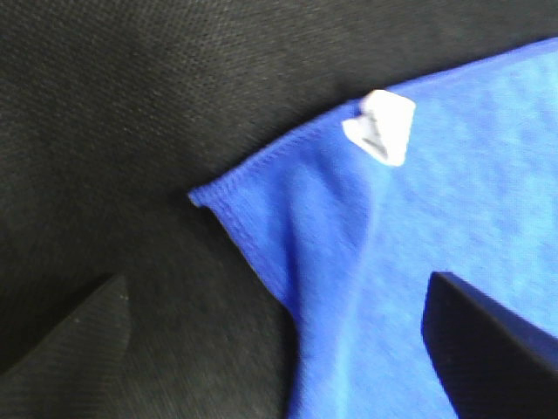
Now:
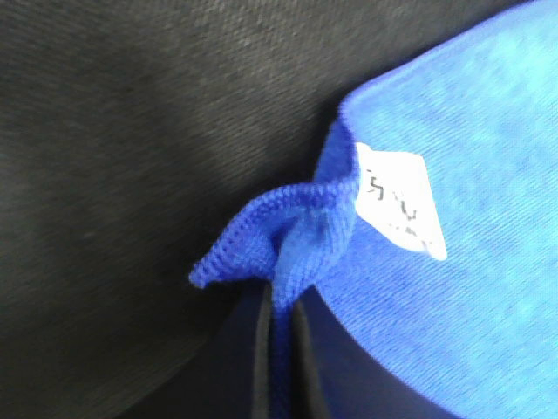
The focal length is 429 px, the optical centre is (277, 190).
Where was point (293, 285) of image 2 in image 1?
moved
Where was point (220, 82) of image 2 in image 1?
[315, 61]
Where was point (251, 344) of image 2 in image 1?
on the gripper
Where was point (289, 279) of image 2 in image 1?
moved
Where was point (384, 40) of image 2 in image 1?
[440, 50]
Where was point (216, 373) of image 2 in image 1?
on the gripper
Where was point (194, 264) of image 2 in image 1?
moved
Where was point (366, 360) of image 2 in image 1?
on the gripper
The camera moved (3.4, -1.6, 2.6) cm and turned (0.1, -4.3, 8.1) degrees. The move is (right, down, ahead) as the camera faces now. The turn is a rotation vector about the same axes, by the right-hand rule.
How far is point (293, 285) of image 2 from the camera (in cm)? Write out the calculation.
Match in image 1: it moved, so can't triangulate
Estimated depth: about 10.3 cm
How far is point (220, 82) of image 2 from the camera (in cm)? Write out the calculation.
Match in image 1: (315, 61)
Lens distortion: small
Corrected for the turn = (315, 61) rotated by (-0.1, 4.3, -8.1) degrees = (329, 54)
Disparity in x = 329 - 220 = 109 px
Pixels from centre = 329 - 277 = 52 px
Depth = (focal length * move right - pixels from centre * move ahead) / disparity = (429 * 3.4 - 52 * 2.6) / 109 = (1458.6 - 135.2) / 109 = 1323.4 / 109 = 12.1 cm
